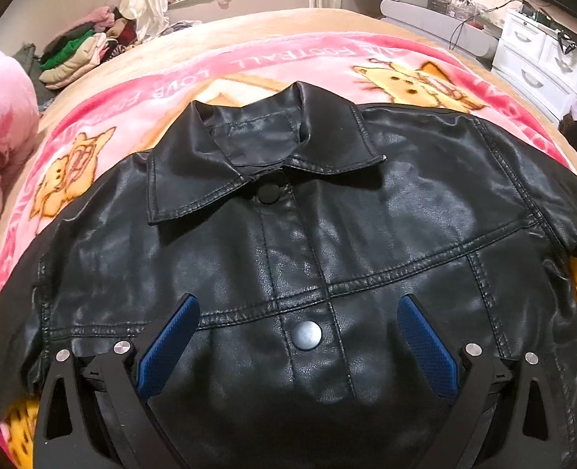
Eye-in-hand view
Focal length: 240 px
| point (374, 320) depth (from camera) (cm) | 12.2 |
| depth at the black jacket located at (337, 224) (cm) | 15.7 |
| the black jacket located at (337, 224)–point (374, 320) distance (cm) | 6.6 |
| camera proximity point (370, 355) vs point (283, 76) | point (370, 355) |
| point (256, 280) depth estimate (cm) | 14.0 |
| point (387, 236) range from camera (cm) | 14.9 |
| distance from camera to point (196, 281) (cm) | 14.3 |
